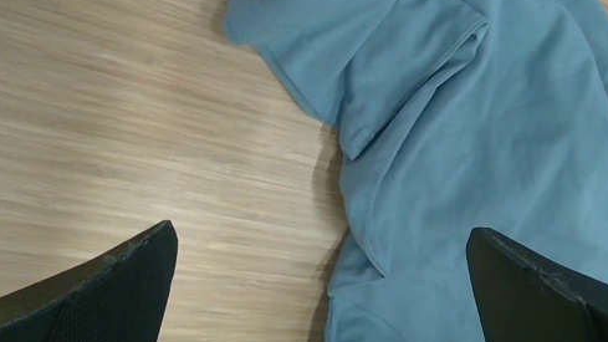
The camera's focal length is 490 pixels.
> The cloth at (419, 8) right of the gripper?
A. Yes B. No
A.
> What is the remaining forward travel for the fingers to reach the cloth?
A. 193mm B. 285mm
A.
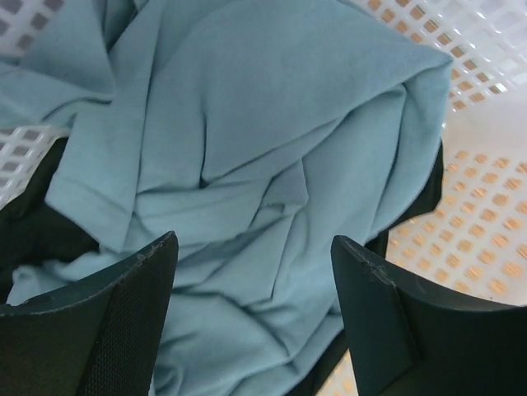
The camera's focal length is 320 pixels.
> What is the remaining forward travel for the fingers to reach the cloth at (260, 129)?
A. 52mm B. 25mm C. 36mm D. 75mm
A.
